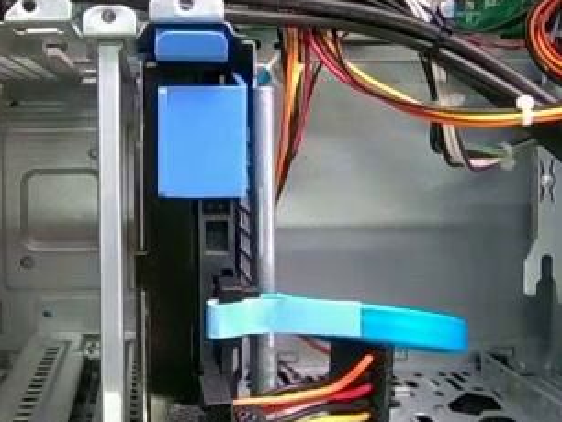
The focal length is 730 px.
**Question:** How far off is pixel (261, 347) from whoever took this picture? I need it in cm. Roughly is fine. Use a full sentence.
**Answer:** Relative to the camera, pixel (261, 347) sits at a depth of 19 cm.

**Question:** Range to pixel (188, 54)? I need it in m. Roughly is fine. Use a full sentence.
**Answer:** Pixel (188, 54) has a depth from the camera of 0.16 m.

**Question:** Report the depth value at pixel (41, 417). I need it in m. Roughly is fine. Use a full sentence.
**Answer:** The distance from the camera to pixel (41, 417) is 0.22 m.

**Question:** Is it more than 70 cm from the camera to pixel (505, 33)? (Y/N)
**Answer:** N

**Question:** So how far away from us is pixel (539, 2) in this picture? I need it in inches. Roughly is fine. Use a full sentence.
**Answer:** Seen from the camera, pixel (539, 2) lies at a depth of 12 in.

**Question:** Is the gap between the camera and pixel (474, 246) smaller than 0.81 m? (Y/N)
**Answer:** Y

